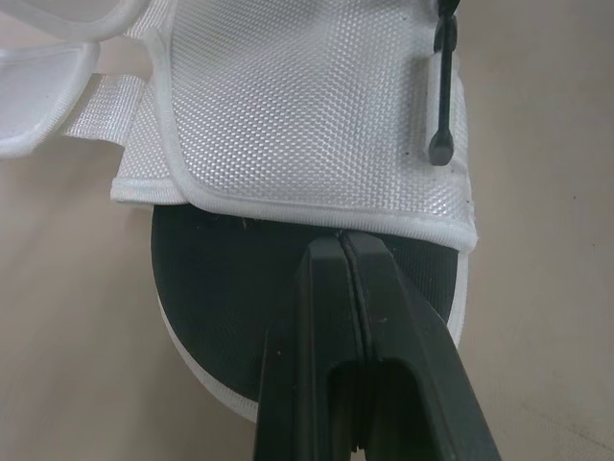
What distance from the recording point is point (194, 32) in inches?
4.95

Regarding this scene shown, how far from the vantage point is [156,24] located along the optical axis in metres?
0.13

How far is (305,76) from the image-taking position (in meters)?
0.11

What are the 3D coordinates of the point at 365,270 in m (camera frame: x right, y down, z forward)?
(0.011, 0.008, 0.071)

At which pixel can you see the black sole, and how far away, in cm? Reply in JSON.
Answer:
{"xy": [210, 287], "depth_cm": 10.5}

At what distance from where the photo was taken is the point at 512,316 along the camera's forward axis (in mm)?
99

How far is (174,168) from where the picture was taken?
0.11 m

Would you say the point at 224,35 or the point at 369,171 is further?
the point at 224,35

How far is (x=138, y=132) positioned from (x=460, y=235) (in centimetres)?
10.6

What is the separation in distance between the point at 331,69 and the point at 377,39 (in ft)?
0.05

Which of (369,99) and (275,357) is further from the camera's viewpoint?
(369,99)

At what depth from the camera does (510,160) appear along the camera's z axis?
0.406ft

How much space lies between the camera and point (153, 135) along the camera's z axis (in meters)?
0.12

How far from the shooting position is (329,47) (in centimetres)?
10.6

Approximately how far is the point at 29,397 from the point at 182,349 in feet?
0.21

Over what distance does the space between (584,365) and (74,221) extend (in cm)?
18.4

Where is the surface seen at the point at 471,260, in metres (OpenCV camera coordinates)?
(0.047, 0.009, 0.107)

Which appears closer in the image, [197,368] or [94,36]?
[197,368]
